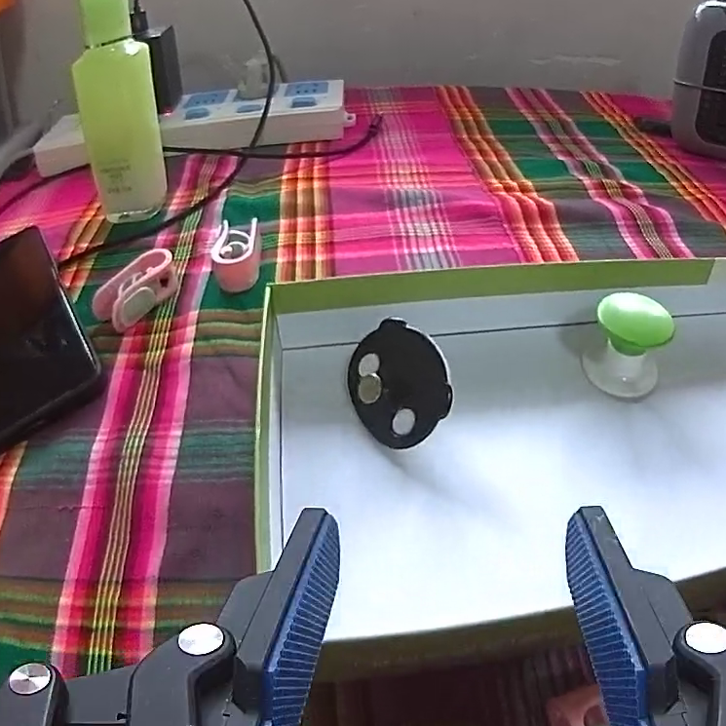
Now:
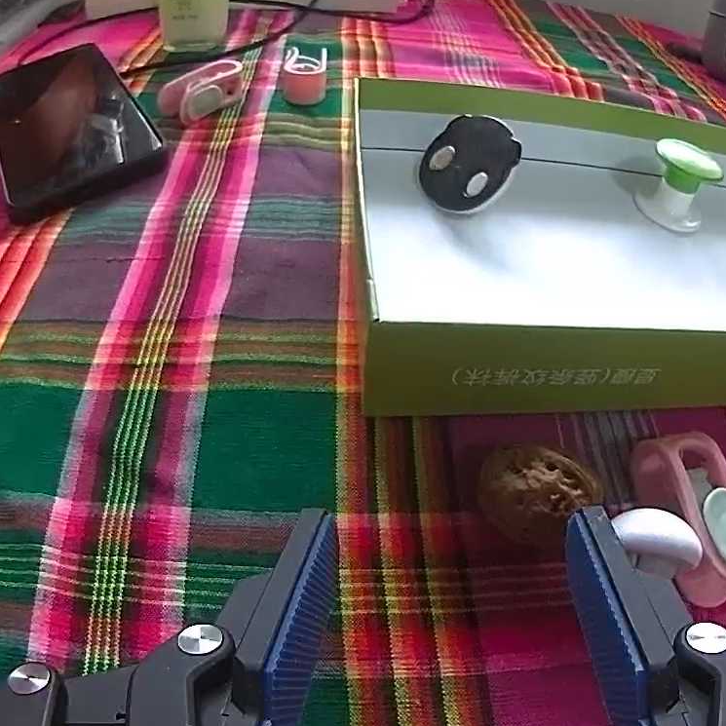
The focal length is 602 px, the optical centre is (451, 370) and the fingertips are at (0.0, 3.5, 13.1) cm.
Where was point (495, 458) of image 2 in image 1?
out of view
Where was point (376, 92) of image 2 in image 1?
[294, 291]
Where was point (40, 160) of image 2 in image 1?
out of view
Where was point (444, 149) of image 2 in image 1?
[370, 363]
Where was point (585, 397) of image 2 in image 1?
[498, 654]
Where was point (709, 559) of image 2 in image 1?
out of view
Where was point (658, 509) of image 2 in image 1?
out of view
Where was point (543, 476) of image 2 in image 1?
out of view
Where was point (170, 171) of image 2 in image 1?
[109, 394]
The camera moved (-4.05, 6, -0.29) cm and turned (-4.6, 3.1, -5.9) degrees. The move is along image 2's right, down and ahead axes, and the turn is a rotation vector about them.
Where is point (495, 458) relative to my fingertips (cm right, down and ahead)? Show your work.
Match in image 1: out of view, so can't triangulate
Depth by eye ≈ 14.0 cm
Right of the camera = (x − centre x) × depth ÷ focal length = (495 − 451) × 14.0 ÷ 602 = 1.0 cm
Down from the camera = (y − centre y) × depth ÷ focal length = (458 − 370) × 14.0 ÷ 602 = 2.0 cm
Offset = (right, down, depth) − fingertips = (1.0, 2.0, 14.0) − (0.0, 3.5, 13.1) = (1.0, -1.5, 0.9) cm
Is that point where the fingertips would close? maybe
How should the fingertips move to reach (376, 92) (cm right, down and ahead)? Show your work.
Match in image 1: (294, 291)
Lens distortion: too large to triangulate
Depth by eye ≈ 22.7 cm
Right of the camera ≈ -3.1 cm
Down from the camera ≈ -11.4 cm
Offset = (right, down, depth) − fingertips = (-3.1, -11.4, 22.7) − (0.0, 3.5, 13.1) = (-3.1, -14.9, 9.6) cm
Is that point where the fingertips would close? no
